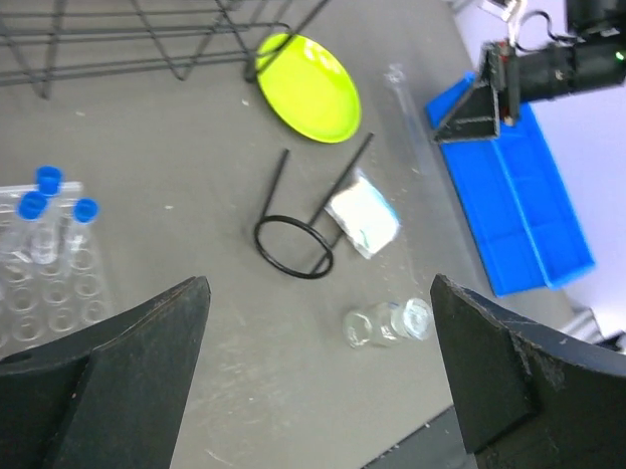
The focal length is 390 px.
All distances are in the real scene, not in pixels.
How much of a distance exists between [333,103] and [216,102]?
0.535 feet

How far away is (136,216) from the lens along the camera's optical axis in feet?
1.095

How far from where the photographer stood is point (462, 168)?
618 mm

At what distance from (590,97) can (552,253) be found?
1.004 ft

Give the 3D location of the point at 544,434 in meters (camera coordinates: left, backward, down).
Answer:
(-0.043, -0.072, 0.037)

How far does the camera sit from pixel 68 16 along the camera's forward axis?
35.3 cm

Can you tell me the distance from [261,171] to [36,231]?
0.707ft

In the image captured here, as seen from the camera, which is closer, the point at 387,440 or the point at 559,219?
the point at 387,440

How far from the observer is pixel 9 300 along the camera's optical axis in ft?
0.854

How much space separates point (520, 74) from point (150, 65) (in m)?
0.398

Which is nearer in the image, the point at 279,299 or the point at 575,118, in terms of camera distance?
the point at 279,299

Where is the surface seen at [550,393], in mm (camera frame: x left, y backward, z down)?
(-43, -70, 29)

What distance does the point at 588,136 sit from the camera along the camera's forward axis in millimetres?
736

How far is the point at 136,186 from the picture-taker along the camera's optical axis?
0.341 meters

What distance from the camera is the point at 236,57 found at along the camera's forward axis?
452 millimetres

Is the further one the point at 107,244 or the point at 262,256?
the point at 262,256

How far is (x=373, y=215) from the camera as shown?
1.452 feet

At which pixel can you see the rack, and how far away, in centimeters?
(39,295), 26.3 centimeters
